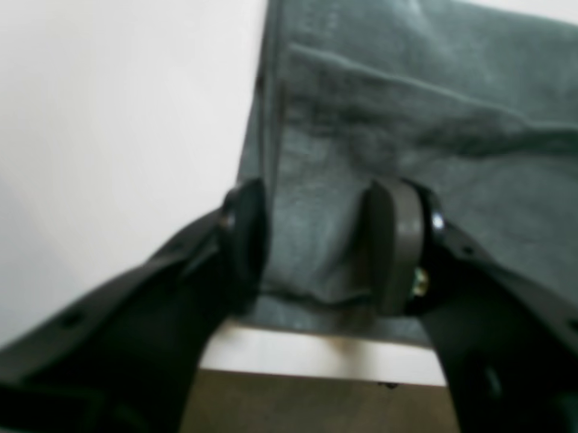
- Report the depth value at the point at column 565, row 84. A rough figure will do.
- 0.11 meters
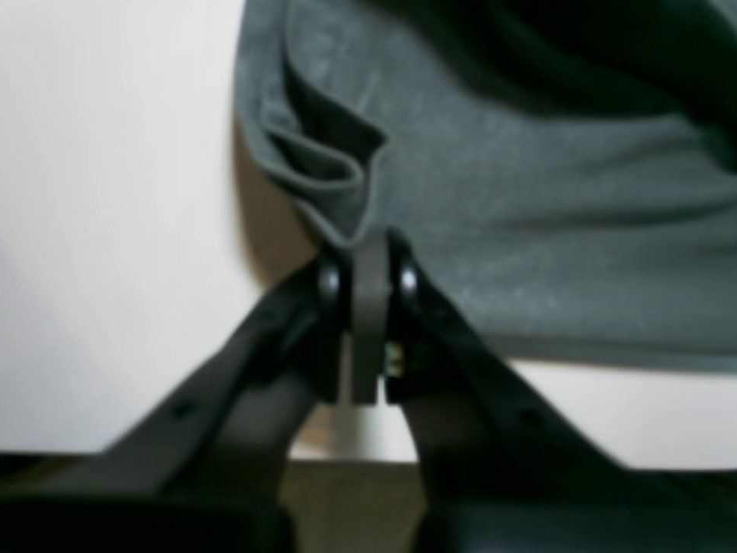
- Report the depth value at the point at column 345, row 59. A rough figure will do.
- 0.11 meters
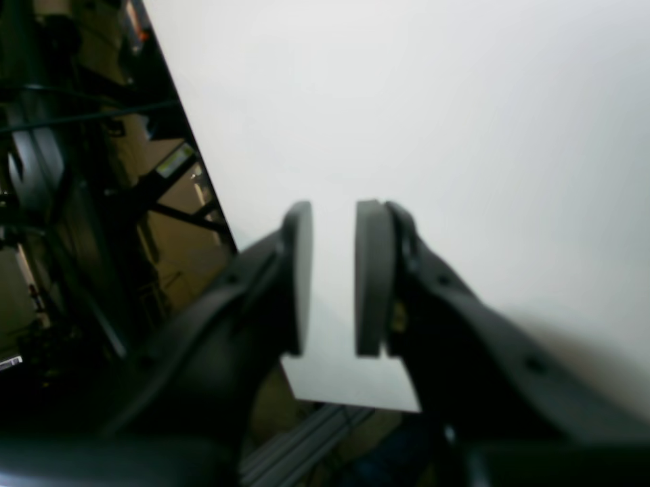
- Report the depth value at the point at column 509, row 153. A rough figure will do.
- 0.17 meters
